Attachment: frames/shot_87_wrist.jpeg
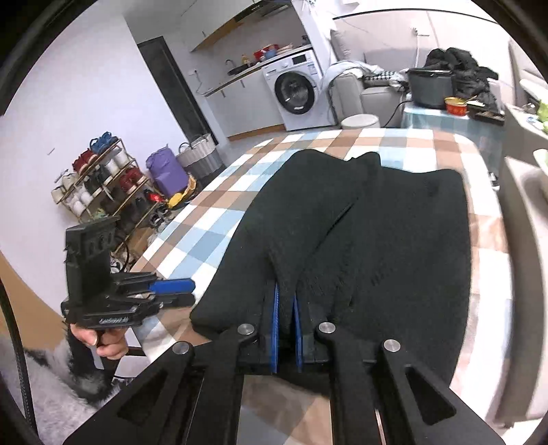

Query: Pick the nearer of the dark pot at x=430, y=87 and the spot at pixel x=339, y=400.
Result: the spot at pixel x=339, y=400
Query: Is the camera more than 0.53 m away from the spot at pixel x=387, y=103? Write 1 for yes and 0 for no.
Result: 1
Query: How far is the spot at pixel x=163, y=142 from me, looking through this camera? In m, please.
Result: approximately 1.77 m
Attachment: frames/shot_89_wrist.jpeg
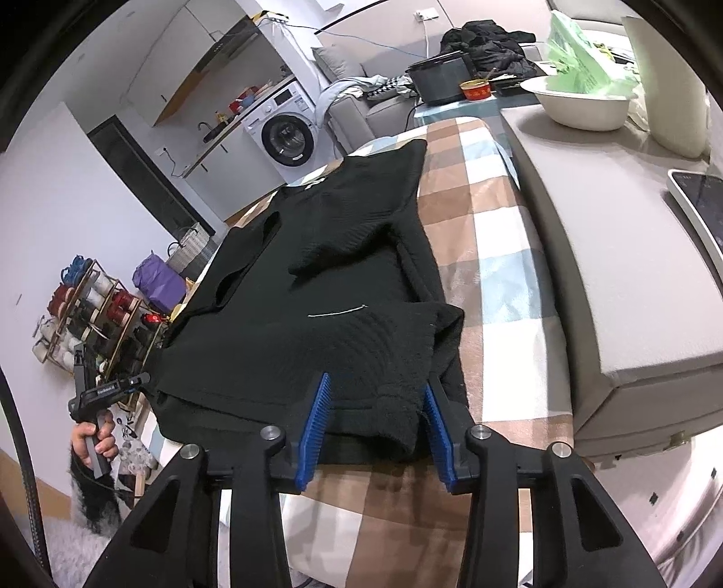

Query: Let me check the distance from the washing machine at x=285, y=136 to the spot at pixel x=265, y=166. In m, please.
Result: approximately 0.43 m
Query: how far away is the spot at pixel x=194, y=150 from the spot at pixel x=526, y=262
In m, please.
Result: approximately 3.67 m
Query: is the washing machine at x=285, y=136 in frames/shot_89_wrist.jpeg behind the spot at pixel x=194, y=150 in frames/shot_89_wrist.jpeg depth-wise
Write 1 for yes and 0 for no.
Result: 0
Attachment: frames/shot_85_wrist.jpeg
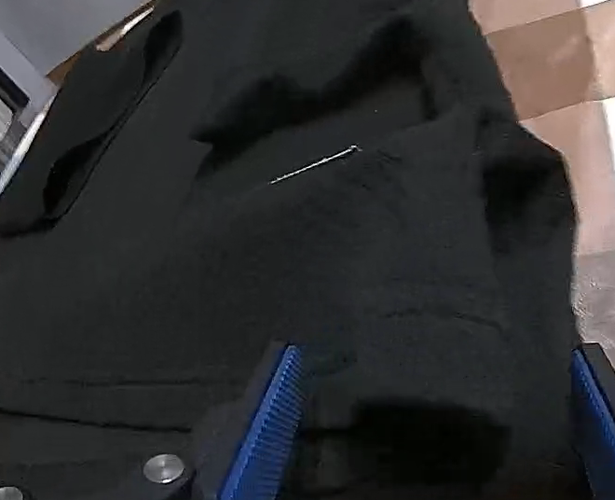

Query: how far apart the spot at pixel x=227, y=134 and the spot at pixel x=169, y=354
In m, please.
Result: approximately 0.13 m
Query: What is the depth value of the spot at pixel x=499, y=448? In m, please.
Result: approximately 0.13 m
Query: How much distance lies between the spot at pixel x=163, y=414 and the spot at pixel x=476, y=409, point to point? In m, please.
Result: approximately 0.12 m
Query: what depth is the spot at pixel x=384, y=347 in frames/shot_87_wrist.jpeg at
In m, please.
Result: approximately 0.06 m
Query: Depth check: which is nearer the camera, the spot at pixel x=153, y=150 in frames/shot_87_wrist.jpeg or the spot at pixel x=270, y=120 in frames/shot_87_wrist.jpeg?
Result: the spot at pixel x=153, y=150 in frames/shot_87_wrist.jpeg
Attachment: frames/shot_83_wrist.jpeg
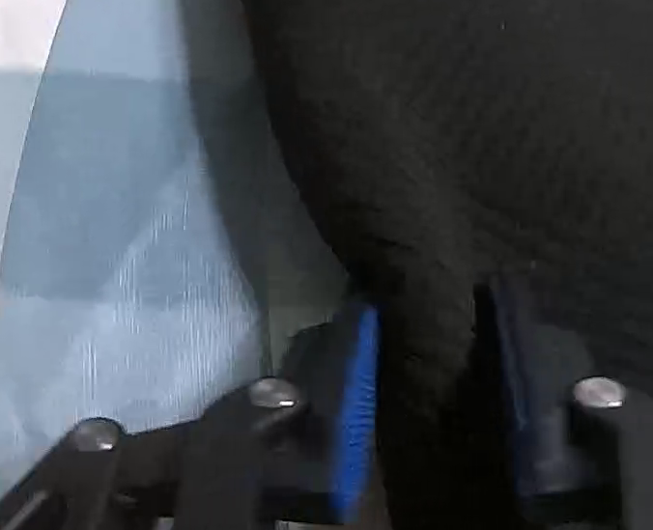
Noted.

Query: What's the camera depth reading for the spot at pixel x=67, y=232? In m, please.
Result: approximately 0.15 m
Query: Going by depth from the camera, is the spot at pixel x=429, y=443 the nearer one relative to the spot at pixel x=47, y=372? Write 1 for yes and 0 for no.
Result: 1
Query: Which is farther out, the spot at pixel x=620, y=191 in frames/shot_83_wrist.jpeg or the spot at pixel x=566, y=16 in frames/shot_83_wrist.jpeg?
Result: the spot at pixel x=566, y=16 in frames/shot_83_wrist.jpeg
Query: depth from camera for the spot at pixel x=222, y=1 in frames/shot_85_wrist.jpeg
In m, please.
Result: approximately 0.46 m
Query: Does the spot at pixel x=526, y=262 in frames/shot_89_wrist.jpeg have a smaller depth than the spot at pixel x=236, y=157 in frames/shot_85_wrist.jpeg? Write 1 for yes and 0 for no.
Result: 1
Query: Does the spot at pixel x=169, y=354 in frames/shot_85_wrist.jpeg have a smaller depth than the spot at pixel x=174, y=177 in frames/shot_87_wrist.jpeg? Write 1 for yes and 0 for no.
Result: 1
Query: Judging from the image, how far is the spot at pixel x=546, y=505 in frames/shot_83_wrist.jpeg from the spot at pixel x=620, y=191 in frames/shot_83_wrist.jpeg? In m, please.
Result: approximately 0.11 m
